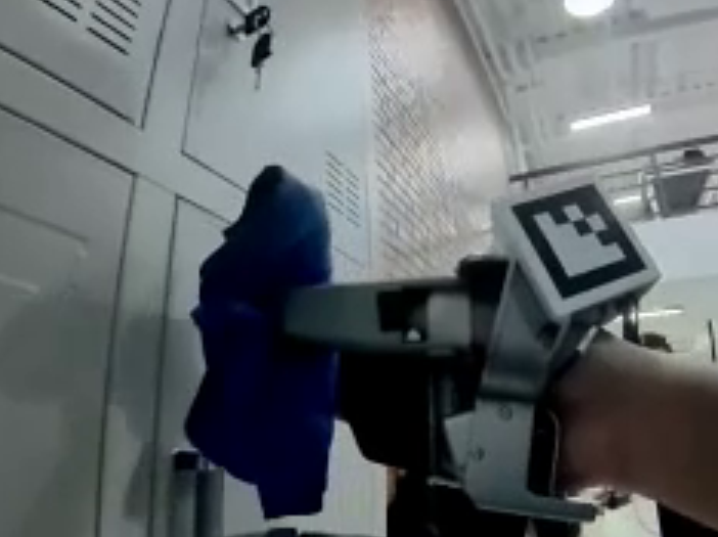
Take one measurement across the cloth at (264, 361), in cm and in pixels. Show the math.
Real span: about 15.7 cm
Opposite edges: (257, 488), (276, 167)
Apparent span = sqrt((276 - 257)^2 + (488 - 167)^2) = 322 px
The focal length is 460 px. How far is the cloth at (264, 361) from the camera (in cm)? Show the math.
Distance = focal length * real span / apparent span = 460 * 15.7 / 322 = 22.4 cm
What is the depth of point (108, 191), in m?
0.227
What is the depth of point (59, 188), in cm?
20.3
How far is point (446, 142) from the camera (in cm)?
264.2
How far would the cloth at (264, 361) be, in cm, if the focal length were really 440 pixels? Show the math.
Distance = focal length * real span / apparent span = 440 * 15.7 / 322 = 21.5 cm
